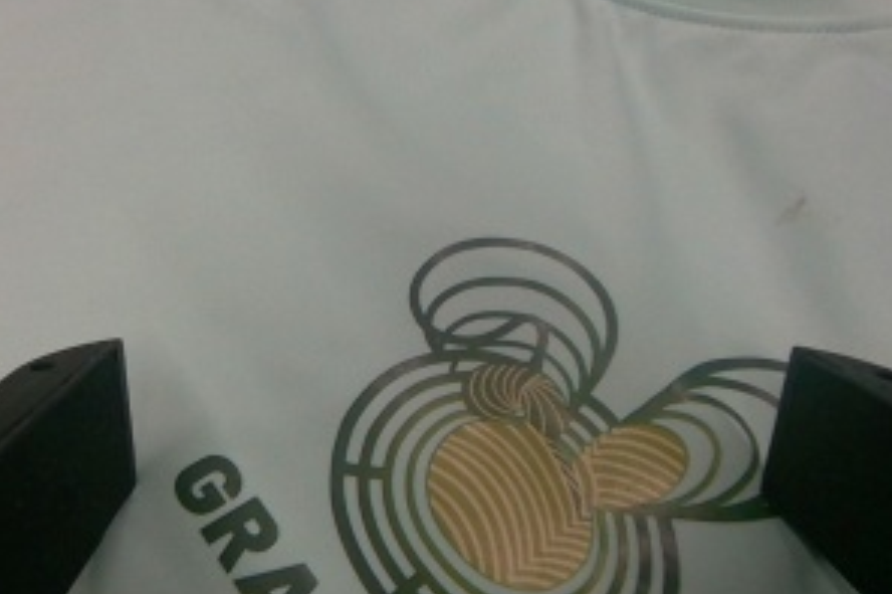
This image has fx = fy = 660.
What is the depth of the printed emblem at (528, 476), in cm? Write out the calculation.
Physical size ≈ 4.9 cm
Endpoints: (363, 393), (676, 550)
Size in pixels = √((676 - 363)² + (550 - 393)²) = 350 px
Distance from the camera = focal length × physical size / size in pixels = 660 × 4.9 / 350 = 9.2 cm
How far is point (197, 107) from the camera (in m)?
0.128
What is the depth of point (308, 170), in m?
0.120
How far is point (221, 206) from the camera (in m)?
0.116
